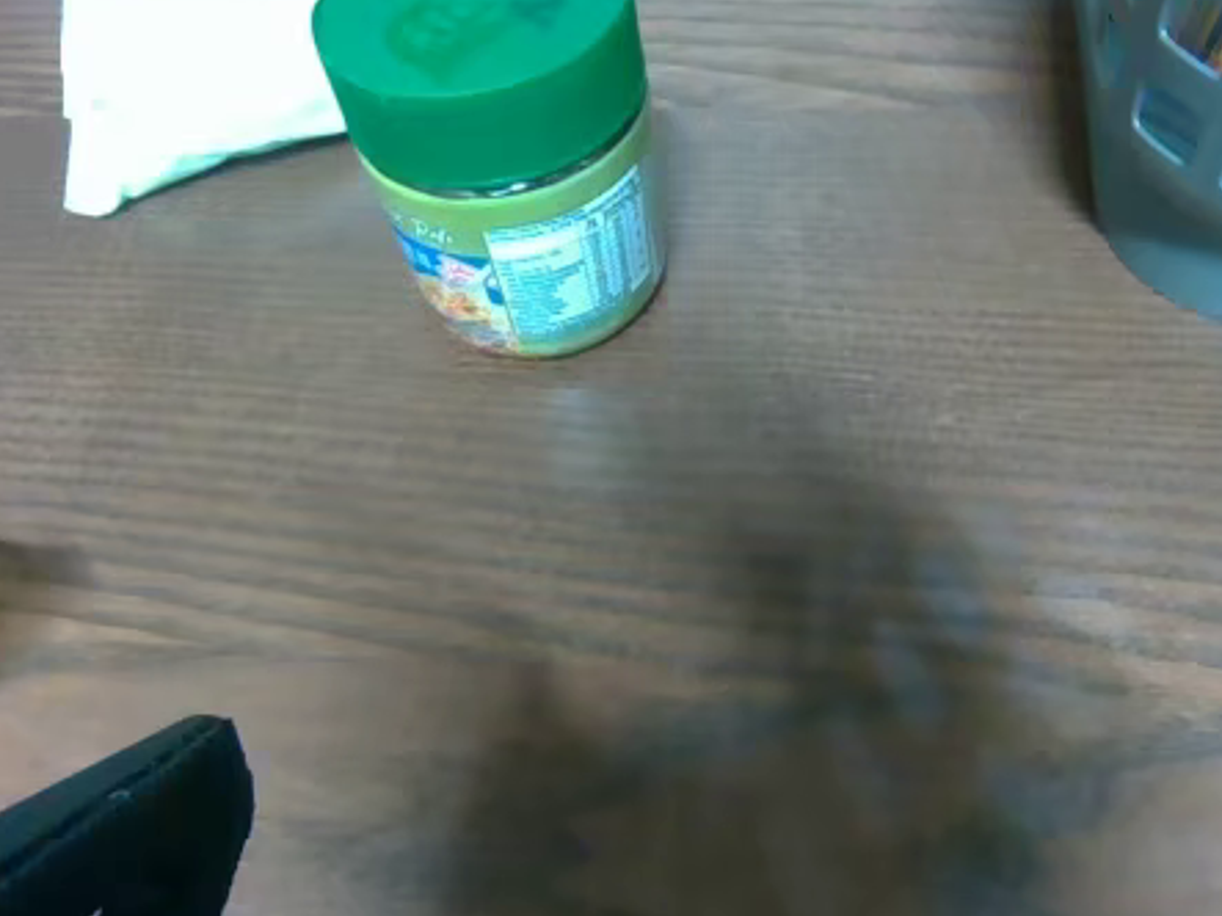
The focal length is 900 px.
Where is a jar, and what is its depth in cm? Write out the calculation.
Position in the image: (497, 147)
Edge pixels: (362, 164), (645, 141)
Size in the image = √((645 − 362)² + (164 − 141)²) = 284 px
True size ≈ 6.1 cm
Depth = focal length × true size ÷ size in the image = 900 × 6.1 ÷ 284 = 19.3 cm
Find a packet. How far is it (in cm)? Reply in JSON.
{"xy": [186, 81], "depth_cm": 27.1}
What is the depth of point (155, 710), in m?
0.19
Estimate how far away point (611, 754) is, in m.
0.18
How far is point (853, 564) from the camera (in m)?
0.20
